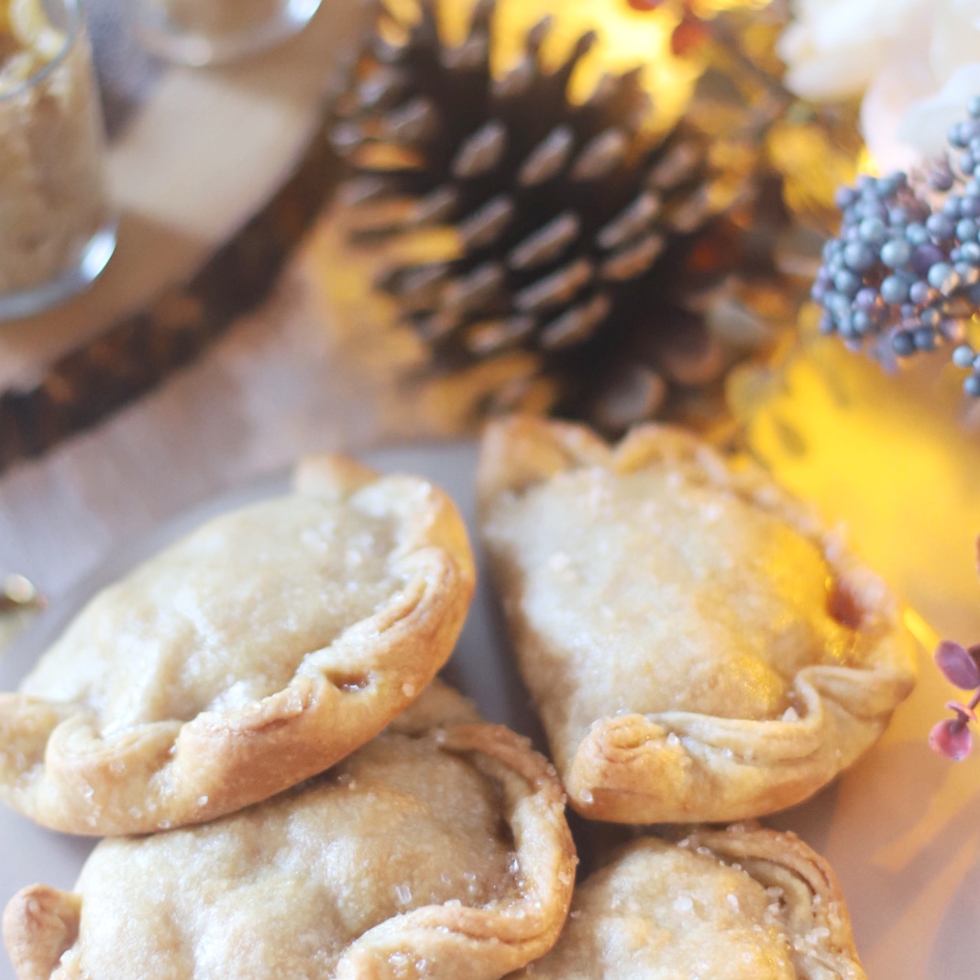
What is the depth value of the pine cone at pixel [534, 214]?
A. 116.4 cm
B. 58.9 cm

B

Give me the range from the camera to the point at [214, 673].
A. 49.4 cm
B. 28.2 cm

A

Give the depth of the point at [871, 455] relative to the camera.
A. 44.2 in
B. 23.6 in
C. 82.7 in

B

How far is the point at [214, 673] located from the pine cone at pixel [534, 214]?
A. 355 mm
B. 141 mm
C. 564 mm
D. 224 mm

B

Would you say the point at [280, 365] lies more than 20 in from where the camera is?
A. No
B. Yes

B

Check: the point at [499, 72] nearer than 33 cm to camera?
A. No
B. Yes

A

